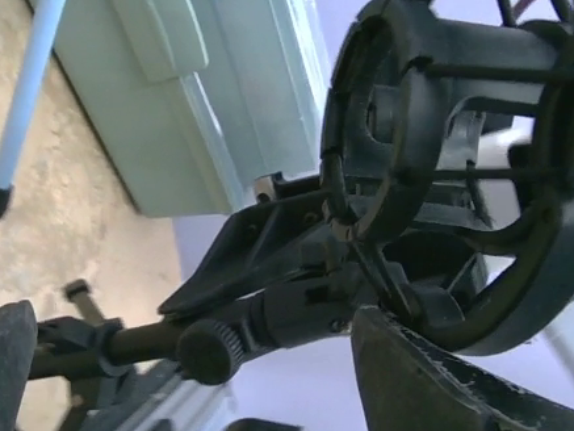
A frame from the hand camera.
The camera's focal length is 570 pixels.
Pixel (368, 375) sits 13 cm from the camera.
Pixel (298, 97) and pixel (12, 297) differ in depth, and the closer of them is pixel (12, 297).
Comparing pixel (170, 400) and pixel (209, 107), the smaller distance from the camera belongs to pixel (209, 107).
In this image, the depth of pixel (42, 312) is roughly 40 cm.
